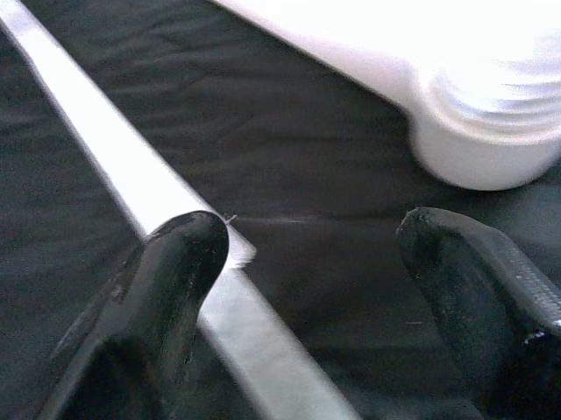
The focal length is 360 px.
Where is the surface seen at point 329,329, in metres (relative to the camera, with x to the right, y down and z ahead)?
(0.016, 0.042, 0.127)

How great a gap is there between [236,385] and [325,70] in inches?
5.98

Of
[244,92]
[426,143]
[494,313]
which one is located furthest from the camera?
[244,92]

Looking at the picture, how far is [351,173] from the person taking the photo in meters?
0.15

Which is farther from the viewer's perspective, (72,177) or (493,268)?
(72,177)

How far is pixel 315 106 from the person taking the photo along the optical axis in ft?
0.58

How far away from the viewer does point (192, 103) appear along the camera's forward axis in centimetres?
20.2

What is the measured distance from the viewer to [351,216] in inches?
5.71

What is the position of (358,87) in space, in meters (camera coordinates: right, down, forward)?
(0.037, -0.061, 0.174)

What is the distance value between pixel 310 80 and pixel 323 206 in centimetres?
7.3

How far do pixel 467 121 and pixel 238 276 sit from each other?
0.341 feet

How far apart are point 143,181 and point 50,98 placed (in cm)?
12.3

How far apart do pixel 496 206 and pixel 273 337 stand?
95mm

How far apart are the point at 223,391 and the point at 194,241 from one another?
0.249 ft

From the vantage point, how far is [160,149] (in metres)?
0.19

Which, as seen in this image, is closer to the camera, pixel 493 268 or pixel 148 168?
pixel 493 268

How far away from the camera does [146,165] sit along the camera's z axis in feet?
0.62

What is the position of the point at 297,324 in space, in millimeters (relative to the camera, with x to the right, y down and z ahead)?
(5, 41, 131)

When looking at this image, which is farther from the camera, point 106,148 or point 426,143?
point 106,148

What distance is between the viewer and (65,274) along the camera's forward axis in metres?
0.16

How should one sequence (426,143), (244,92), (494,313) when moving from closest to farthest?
1. (494,313)
2. (426,143)
3. (244,92)

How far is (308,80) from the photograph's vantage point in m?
0.18

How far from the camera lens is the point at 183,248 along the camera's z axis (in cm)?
7.5
